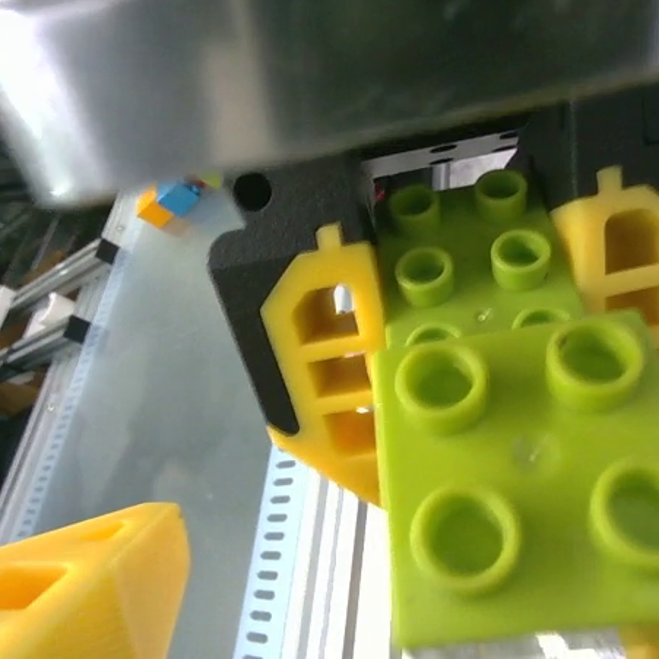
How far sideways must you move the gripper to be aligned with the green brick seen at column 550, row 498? 1.5cm right
